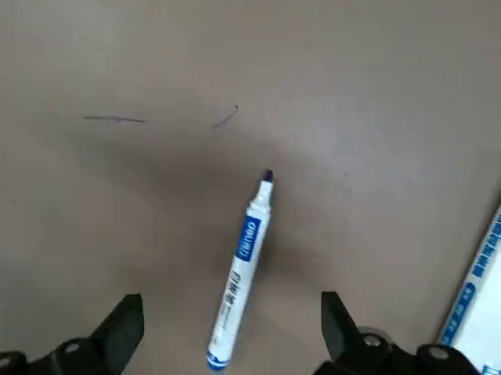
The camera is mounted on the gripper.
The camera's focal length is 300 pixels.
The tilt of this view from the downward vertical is 8 degrees.
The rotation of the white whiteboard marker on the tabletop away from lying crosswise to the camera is 75 degrees.
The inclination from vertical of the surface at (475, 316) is 85 degrees.
